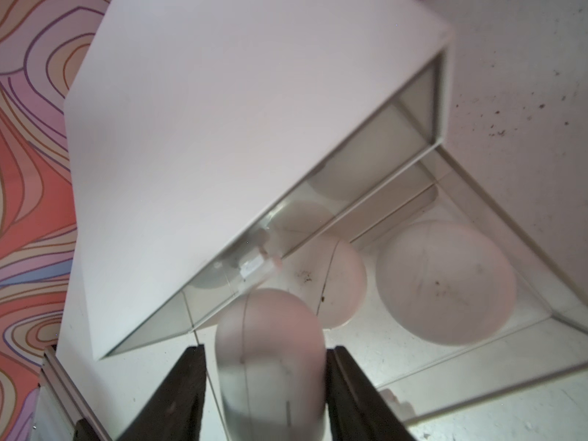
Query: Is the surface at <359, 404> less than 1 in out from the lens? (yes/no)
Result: no
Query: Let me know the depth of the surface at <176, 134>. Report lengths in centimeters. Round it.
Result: 9
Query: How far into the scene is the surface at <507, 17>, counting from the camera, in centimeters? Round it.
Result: 17
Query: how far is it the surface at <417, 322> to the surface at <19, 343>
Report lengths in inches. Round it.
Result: 27
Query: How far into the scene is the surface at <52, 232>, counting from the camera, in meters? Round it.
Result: 0.45
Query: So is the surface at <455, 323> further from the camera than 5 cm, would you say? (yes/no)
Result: yes
